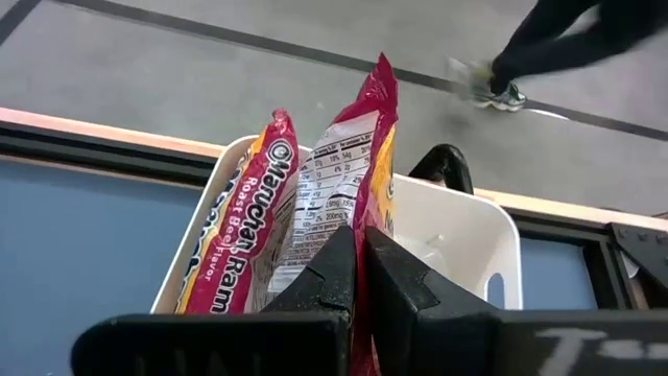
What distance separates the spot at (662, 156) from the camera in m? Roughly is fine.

1.6

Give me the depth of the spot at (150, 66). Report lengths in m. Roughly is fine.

1.4

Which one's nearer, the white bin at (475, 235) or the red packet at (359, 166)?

red packet

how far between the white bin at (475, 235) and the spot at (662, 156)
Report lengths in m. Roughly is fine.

2.1

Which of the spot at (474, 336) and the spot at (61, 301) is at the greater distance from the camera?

spot at (61, 301)

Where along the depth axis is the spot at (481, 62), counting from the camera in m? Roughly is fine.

1.7

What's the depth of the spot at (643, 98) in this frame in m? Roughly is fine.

1.8

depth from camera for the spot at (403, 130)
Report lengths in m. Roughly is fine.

1.4

